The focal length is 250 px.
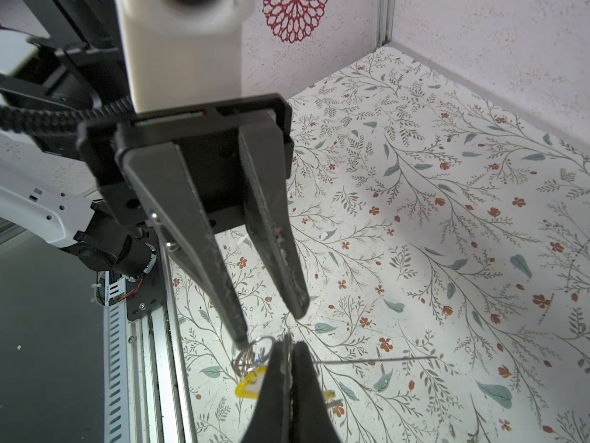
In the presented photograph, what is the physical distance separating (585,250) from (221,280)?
0.481 m

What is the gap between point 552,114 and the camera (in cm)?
45.1

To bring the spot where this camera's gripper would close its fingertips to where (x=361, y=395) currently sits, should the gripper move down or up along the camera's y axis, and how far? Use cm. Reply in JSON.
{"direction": "down", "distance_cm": 15.4}

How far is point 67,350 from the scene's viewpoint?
435mm

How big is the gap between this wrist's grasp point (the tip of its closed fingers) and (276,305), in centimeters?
30.5

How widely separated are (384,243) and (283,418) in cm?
36.9

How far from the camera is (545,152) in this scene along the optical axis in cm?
41.4

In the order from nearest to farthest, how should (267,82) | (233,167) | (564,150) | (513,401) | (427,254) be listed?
(233,167), (513,401), (427,254), (564,150), (267,82)

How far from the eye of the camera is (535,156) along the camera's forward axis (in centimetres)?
41.4

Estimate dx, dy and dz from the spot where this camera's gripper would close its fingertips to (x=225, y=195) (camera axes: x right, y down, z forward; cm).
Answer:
(-3.8, -6.3, 4.7)

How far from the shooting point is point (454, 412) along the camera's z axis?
0.287 m

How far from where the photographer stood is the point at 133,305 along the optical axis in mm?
438

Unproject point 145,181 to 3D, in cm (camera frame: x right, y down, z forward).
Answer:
(-5.8, -1.4, 9.4)

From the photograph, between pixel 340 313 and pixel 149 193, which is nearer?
pixel 149 193

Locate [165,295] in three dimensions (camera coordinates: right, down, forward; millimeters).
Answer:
(-230, 123, 437)

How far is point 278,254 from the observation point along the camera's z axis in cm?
10.2

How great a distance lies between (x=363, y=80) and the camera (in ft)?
2.009

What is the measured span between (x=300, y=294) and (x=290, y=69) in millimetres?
708

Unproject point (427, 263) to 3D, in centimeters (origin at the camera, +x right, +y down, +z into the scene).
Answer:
(19.7, 5.7, 37.1)

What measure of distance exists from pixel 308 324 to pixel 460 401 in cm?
19.3

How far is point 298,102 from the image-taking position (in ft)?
2.061

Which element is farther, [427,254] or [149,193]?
[427,254]

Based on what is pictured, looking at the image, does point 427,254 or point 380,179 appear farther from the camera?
point 380,179

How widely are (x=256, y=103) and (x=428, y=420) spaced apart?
359 millimetres

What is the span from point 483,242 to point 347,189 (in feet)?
0.727

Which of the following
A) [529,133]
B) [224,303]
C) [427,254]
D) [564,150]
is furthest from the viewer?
[529,133]

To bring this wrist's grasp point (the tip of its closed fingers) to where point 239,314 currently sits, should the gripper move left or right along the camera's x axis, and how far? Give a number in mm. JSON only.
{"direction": "left", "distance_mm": 17}
